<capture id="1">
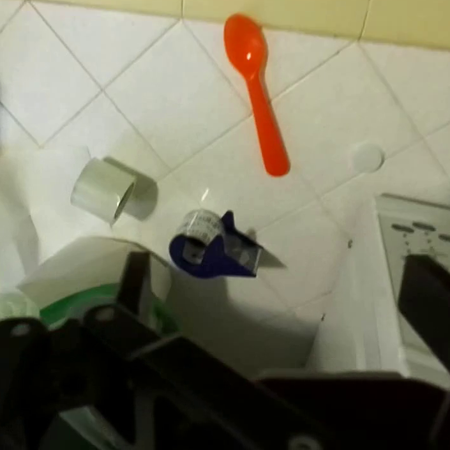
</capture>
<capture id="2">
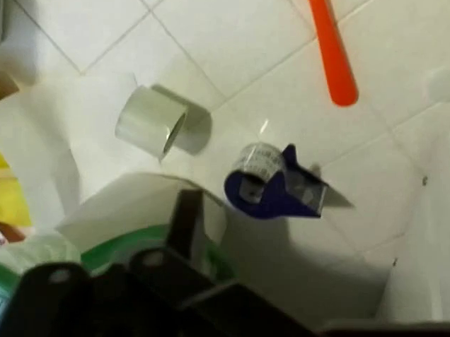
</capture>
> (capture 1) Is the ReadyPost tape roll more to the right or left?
Left
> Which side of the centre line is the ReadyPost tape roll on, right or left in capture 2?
Left
